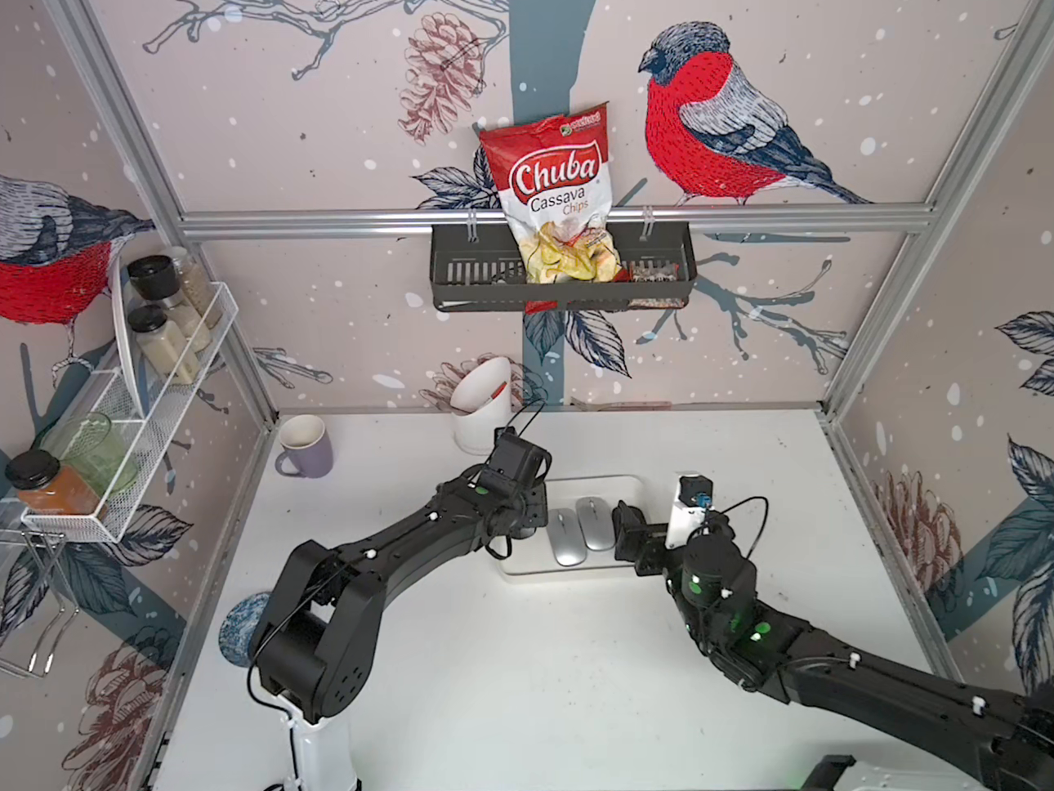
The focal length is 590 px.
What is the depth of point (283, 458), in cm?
104.5
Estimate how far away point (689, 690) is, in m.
0.863
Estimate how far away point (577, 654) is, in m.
0.899
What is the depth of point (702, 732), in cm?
82.7
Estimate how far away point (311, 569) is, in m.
0.508
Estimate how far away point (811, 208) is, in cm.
95.6
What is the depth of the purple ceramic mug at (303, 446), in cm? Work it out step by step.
Opposite edges: (303, 414), (303, 477)
True size: about 11.5 cm
Apparent size = 477 - 414 = 63 px
Distance from the camera = focal length * true size / apparent size = 590 * 11.5 / 63 = 107.7 cm
